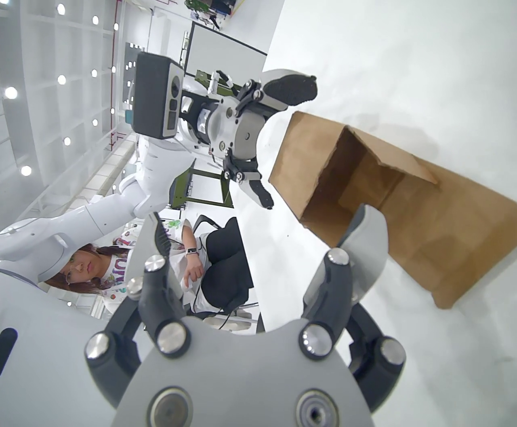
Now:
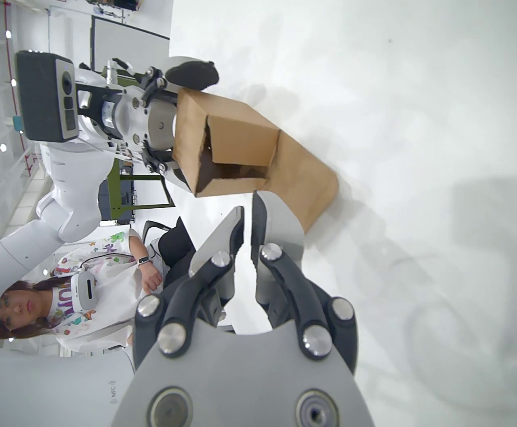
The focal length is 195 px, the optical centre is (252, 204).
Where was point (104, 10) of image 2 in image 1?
[200, 16]
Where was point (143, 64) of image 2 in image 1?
[228, 70]
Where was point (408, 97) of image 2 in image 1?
out of view
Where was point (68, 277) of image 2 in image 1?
[127, 249]
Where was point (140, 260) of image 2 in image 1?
[189, 250]
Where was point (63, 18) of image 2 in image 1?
[163, 19]
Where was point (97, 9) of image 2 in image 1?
[193, 14]
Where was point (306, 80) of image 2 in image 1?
[443, 121]
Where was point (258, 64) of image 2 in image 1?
[374, 90]
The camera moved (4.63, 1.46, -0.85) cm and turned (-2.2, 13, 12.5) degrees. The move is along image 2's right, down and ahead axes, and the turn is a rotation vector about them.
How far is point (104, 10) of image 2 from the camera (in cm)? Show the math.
Match in image 1: (200, 16)
Lens distortion: too large to triangulate
Estimated depth ≈ 349.1 cm
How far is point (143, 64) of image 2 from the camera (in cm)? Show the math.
Match in image 1: (228, 70)
Lens distortion: too large to triangulate
Estimated depth ≈ 123.1 cm
